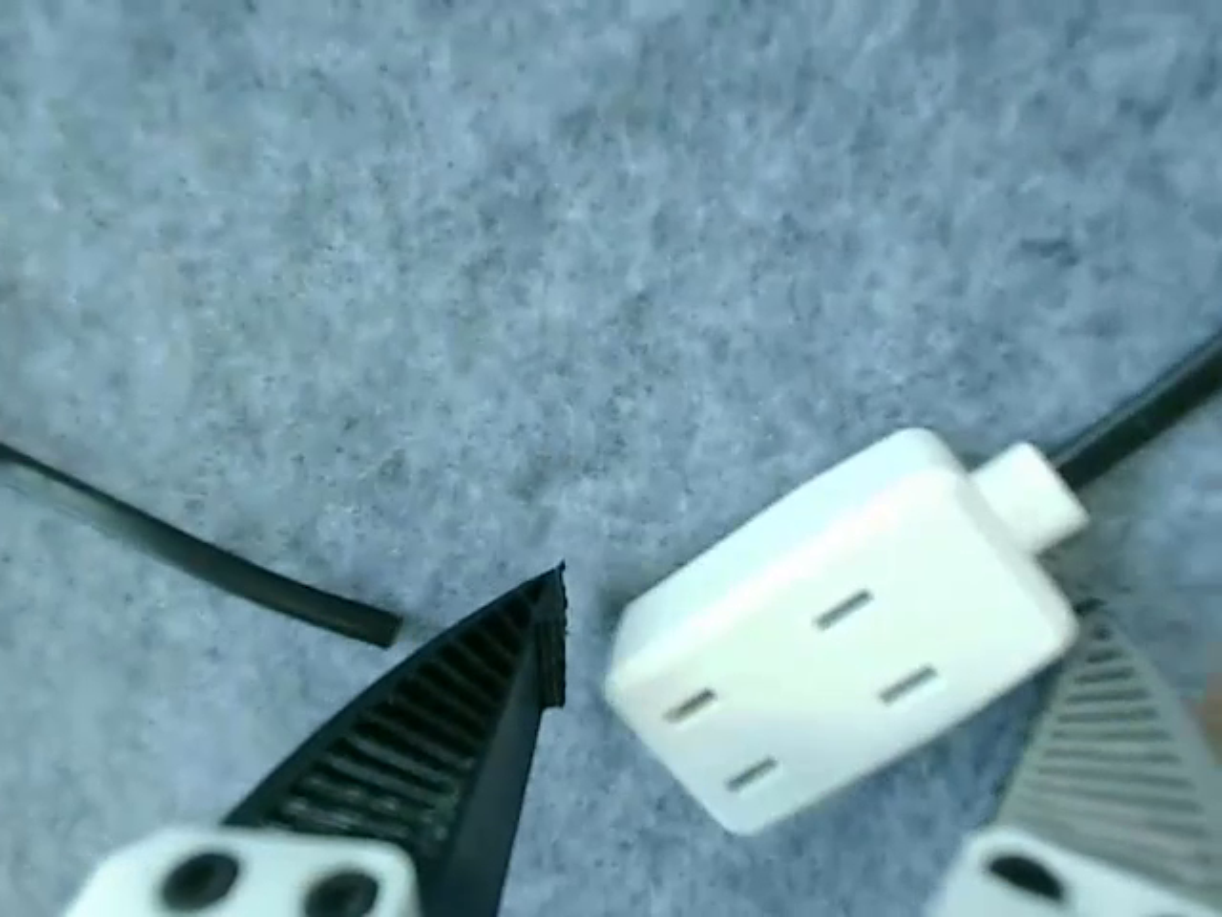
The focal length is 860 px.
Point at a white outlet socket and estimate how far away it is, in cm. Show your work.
Pixel: (841, 631)
Edge pixels: (775, 503), (932, 738)
Size in pixels = √((932 - 775)² + (738 - 503)²) = 283 px
Physical size ≈ 3.2 cm
Depth = focal length × physical size / size in pixels = 860 × 3.2 / 283 = 9.7 cm
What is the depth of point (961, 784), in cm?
11.6
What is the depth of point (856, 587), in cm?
9.4
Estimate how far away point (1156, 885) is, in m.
0.070
